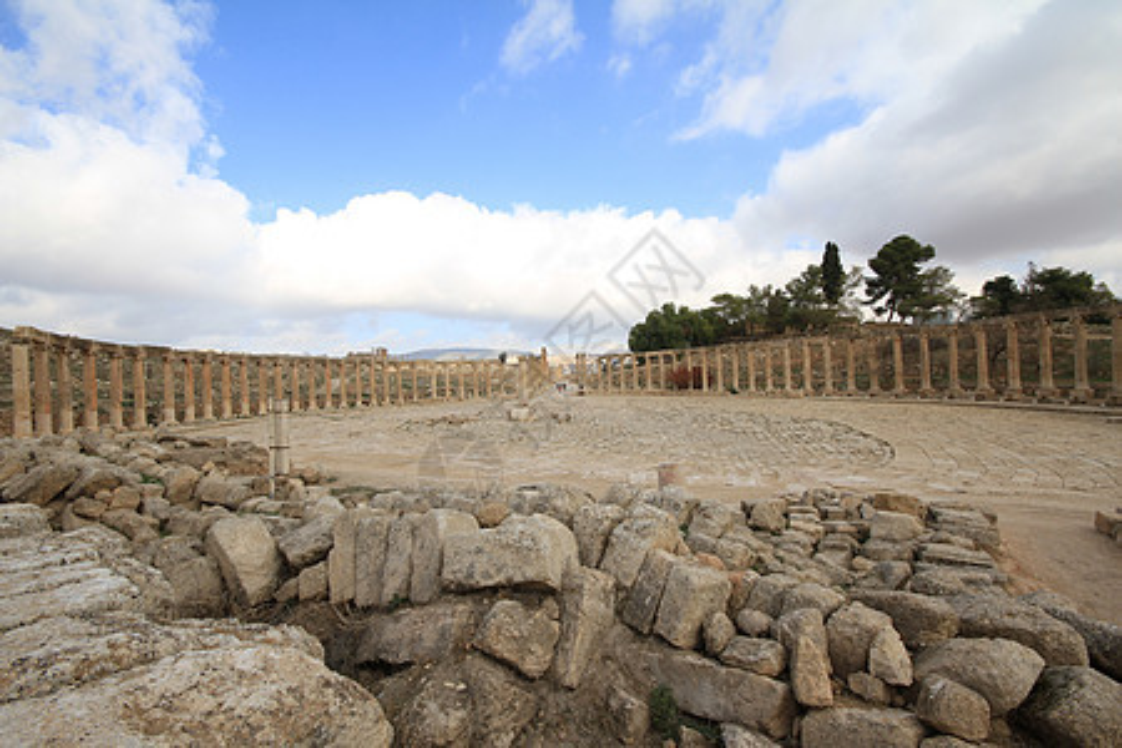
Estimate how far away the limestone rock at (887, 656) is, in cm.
281.2
